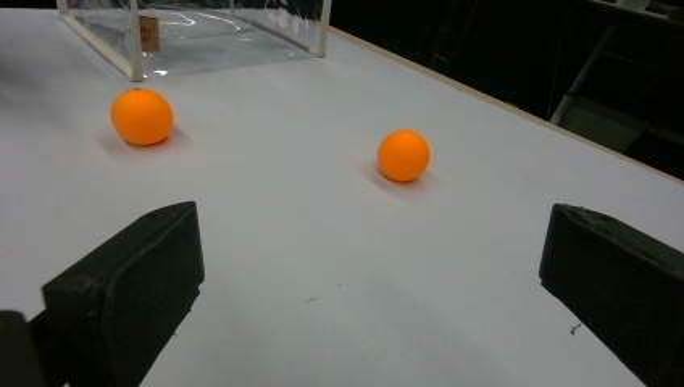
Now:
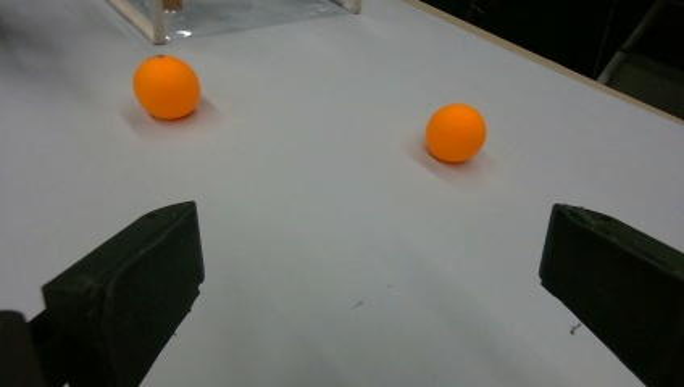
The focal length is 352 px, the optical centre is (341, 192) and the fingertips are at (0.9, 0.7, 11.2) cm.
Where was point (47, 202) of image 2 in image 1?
[22, 216]
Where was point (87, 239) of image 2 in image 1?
[60, 248]
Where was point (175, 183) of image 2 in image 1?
[146, 199]
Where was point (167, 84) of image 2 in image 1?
[142, 113]
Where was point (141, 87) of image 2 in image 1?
[117, 116]
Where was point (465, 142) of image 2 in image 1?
[411, 163]
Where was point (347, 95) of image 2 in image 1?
[309, 126]
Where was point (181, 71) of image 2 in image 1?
[156, 102]
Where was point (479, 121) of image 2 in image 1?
[423, 145]
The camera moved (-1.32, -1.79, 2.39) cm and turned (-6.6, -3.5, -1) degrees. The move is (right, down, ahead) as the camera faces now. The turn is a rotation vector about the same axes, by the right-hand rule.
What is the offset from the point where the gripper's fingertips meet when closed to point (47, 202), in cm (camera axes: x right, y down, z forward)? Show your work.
Same point in image 1: (22, 216)
Lens distortion: small
With the camera's turn undone = (22, 216) rotated by (6.6, 3.5, 1) degrees = (59, 170)
Disparity in y = 170 - 202 = -32 px
Pixels from centre = 170 - 192 = -22 px
Depth = (focal length * move down - pixels from centre * move ahead) / disparity = (352 * (-1.79) - (-22) * 2.39) / (-32) = (-630.08 - (-52.58)) / (-32) = -577.5 / (-32) = 18.0 cm
Right of the camera ≈ -15.2 cm
Down from the camera ≈ 0.5 cm
Offset = (right, down, depth) - fingertips = (-15.2, 0.5, 18.0) - (0.9, 0.7, 11.2) = (-16.1, -0.2, 6.8) cm
If I closed now, would that point be between the fingertips? no
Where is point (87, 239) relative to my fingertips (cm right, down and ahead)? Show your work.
Same point in image 1: (60, 248)
Lens distortion: small
With the camera's turn undone = (60, 248) rotated by (6.6, 3.5, 1) degrees = (96, 201)
Disparity in y = 201 - 239 = -38 px
Pixels from centre = 201 - 192 = 9 px
Depth = (focal length * move down - pixels from centre * move ahead) / disparity = (352 * (-1.79) - 9 * 2.39) / (-38) = (-630.08 - 21.51) / (-38) = -651.59 / (-38) = 17.1 cm
Right of the camera = (x - centre x) * depth / focal length = (87 - 341) * 17.1 / 352 = -12.3 cm
Down from the camera = (y - centre y) * depth / focal length = (239 - 192) * 17.1 / 352 = 2.3 cm
Offset = (right, down, depth) - fingertips = (-12.3, 2.3, 17.1) - (0.9, 0.7, 11.2) = (-13.2, 1.6, 5.9) cm
If I closed now, would that point be between the fingertips? no
